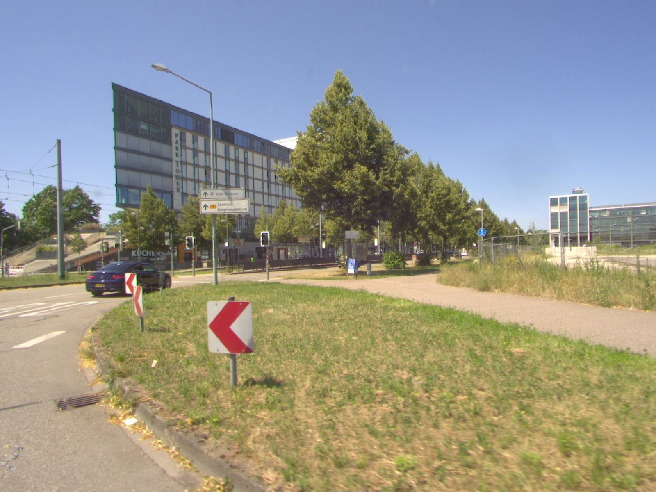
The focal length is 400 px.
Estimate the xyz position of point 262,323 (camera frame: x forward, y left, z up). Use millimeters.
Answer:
(8450, 1358, -1550)

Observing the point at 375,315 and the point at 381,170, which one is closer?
the point at 375,315

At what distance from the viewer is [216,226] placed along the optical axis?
1986 inches

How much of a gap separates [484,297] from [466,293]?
1511 millimetres

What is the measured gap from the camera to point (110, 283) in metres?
15.6

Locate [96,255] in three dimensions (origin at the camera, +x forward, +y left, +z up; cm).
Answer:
(6437, 3586, -137)

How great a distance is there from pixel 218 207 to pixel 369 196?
10450mm

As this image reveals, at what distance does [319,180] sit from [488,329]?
20.3 metres

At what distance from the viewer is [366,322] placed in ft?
26.2

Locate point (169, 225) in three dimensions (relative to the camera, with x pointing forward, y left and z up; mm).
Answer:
(55882, 21506, 2688)

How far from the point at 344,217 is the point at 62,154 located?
18.5 meters

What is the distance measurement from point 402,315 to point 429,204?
124 ft

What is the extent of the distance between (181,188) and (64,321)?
71987 millimetres

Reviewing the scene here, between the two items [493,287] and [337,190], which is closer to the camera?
[493,287]

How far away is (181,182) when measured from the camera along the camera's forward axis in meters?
77.5

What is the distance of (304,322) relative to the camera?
27.2 ft

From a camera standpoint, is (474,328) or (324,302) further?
(324,302)

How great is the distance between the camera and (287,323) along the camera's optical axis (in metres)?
8.36

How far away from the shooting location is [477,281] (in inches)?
570

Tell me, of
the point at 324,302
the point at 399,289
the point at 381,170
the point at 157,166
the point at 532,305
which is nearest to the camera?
the point at 532,305

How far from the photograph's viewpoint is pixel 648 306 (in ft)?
28.9

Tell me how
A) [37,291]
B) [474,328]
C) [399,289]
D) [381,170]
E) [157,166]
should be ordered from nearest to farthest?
[474,328] < [399,289] < [37,291] < [381,170] < [157,166]

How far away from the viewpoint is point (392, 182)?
104 ft
